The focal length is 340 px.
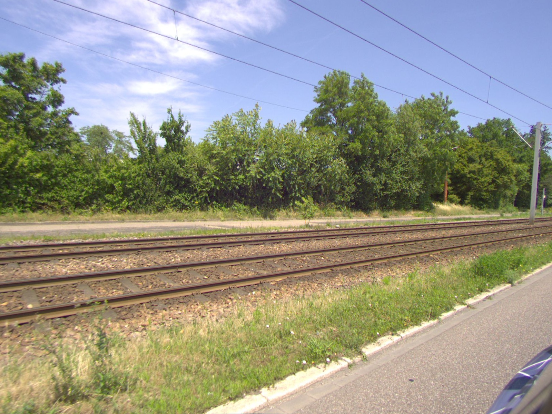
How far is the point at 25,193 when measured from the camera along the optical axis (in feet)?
47.2

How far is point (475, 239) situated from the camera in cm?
1461

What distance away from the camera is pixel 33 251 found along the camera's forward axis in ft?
25.3

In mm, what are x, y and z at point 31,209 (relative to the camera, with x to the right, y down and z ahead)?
(-11992, 137, 16053)

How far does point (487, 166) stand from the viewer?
55.5 metres

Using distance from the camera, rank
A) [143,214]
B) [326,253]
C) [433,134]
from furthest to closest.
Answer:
[433,134] > [143,214] > [326,253]

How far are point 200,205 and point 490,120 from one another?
74357mm

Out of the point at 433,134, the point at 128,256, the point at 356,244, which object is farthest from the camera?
the point at 433,134

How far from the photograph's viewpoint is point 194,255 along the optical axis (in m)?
7.92

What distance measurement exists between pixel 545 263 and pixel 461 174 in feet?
167

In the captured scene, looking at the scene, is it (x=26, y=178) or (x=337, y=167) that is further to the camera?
(x=337, y=167)

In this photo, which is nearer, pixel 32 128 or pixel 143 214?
pixel 32 128

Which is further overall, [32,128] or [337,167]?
[337,167]

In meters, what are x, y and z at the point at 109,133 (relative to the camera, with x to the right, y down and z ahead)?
(-37.09, -15.68, 73.82)

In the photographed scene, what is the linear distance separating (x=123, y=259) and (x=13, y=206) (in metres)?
10.4

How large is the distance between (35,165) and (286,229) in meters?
11.1

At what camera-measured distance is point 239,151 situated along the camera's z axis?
2075 centimetres

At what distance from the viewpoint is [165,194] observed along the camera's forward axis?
722 inches

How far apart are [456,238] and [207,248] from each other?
10825 mm

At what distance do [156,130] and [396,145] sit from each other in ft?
68.8

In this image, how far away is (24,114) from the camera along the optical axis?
45.6ft

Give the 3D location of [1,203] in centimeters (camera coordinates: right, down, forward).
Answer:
(-1148, -13, 1359)

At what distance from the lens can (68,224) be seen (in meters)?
14.0
